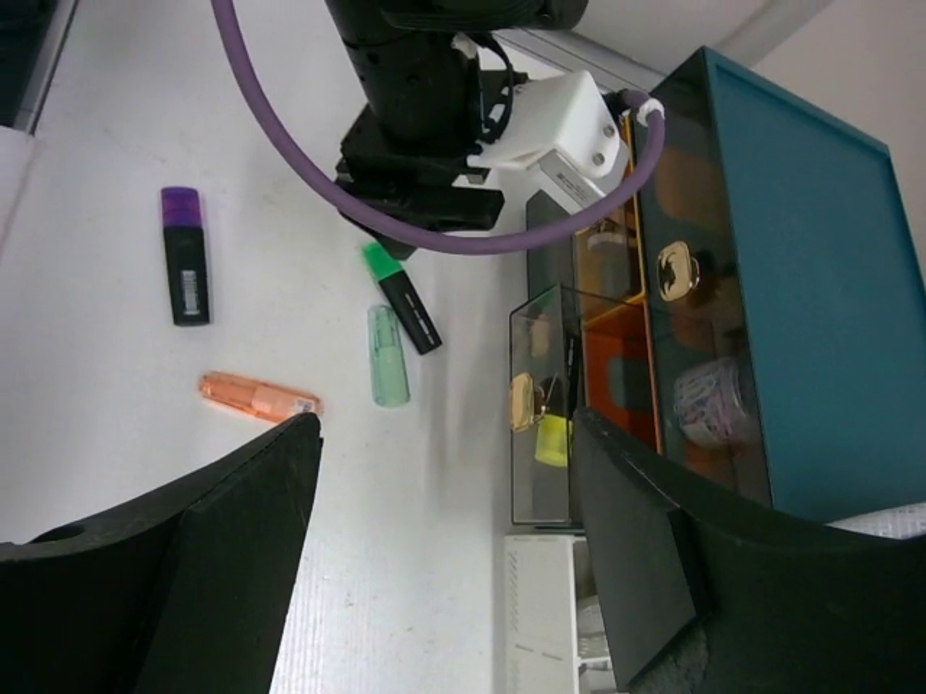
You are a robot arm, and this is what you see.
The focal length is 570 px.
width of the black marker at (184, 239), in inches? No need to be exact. 1 inch
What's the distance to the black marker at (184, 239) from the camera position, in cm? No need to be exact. 41 centimeters
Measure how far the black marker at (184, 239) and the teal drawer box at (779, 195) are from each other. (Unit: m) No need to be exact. 0.42 meters
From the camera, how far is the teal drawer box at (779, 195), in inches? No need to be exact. 15 inches
